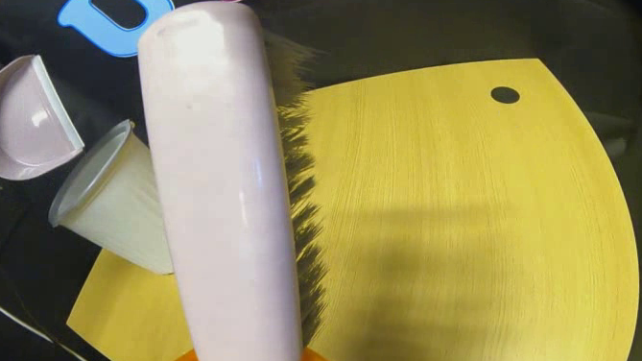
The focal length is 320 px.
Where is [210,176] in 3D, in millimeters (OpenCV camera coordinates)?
(-25, -2, 70)

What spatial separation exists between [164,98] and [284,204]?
0.043m

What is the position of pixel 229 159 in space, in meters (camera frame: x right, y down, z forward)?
(-0.021, -0.006, 0.071)

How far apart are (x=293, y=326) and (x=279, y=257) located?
0.025 m

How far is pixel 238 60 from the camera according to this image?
73mm

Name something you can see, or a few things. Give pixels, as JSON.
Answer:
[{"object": "thin cable", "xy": [0, 308]}, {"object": "pale wooden desk", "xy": [488, 249]}]

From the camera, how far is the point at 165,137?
71 mm

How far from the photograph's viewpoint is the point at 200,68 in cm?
7.0

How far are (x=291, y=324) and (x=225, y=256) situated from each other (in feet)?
0.102

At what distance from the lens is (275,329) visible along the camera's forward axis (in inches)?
2.99

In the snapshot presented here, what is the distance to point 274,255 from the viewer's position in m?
0.077

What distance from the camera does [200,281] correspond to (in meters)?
0.072

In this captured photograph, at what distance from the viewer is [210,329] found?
0.072 metres

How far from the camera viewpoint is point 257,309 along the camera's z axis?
7.3 centimetres
